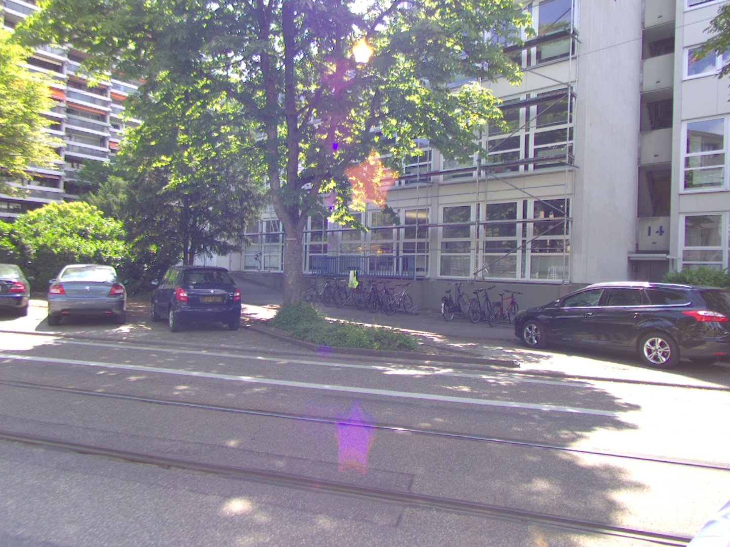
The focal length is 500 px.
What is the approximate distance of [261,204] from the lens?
57.8 ft

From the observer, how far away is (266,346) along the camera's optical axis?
30.7 ft

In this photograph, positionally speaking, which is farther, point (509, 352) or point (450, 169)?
point (450, 169)

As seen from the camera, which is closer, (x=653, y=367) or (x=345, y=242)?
(x=653, y=367)

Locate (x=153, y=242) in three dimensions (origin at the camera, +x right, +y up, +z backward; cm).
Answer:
(-762, 106, -1752)

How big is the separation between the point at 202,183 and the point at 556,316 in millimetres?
10429

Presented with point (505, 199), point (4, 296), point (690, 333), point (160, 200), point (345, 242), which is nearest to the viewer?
point (690, 333)

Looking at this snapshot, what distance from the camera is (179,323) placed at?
11.0m

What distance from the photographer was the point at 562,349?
11054mm

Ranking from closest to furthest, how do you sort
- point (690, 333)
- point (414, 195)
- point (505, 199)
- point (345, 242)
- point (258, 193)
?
1. point (690, 333)
2. point (258, 193)
3. point (505, 199)
4. point (414, 195)
5. point (345, 242)

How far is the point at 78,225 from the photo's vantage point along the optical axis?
22310mm

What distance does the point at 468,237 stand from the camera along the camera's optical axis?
1990 centimetres

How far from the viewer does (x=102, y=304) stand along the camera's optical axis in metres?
11.4

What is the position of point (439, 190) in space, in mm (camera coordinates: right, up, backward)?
(2977, 3243, -20590)

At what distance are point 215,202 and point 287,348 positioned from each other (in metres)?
9.38

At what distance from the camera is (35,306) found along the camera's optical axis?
15.8 metres

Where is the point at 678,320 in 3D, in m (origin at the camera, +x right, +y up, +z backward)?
(5.40, -0.78, -9.18)

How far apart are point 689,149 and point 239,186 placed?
18.3 m

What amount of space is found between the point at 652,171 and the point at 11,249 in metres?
29.2

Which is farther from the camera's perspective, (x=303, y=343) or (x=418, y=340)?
(x=418, y=340)

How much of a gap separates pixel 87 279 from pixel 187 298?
2.75 meters

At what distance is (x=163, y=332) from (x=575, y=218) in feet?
44.3

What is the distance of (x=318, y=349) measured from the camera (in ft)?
30.0
